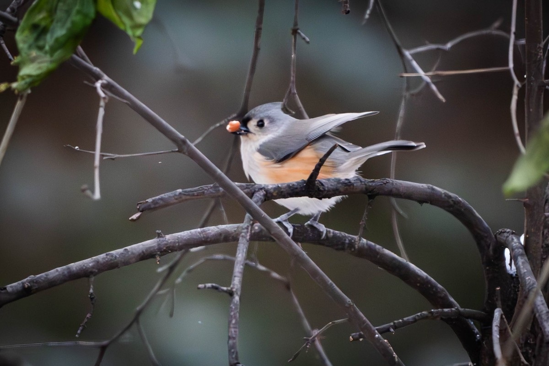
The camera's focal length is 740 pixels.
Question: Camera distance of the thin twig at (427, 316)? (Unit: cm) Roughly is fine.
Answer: 49 cm

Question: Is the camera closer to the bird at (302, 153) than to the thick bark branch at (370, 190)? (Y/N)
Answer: N

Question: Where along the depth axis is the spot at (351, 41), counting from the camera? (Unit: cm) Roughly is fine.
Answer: 71 cm

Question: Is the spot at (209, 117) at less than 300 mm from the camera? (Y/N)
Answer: N

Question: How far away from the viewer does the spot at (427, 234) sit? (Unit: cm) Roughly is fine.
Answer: 71 cm

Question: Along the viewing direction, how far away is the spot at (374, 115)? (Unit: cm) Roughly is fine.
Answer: 71 cm

